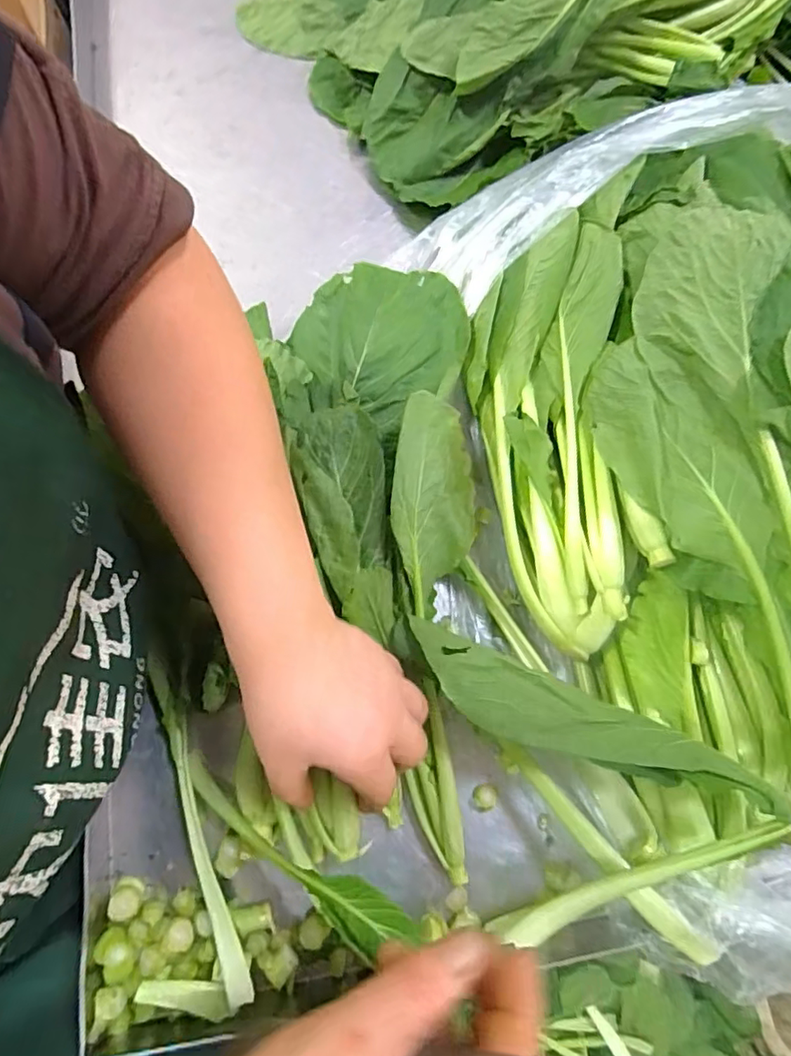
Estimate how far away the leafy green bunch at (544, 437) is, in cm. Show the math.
Edges: (572, 211), (581, 660)
Actual size ≈ 30.7 cm
Size in the image = √((581 - 572)² + (660 - 211)²) = 449 px
Focal length ≈ 550 px
Distance from the camera = focal length × actual size / size in the image = 550 × 30.7 / 449 = 37.6 cm
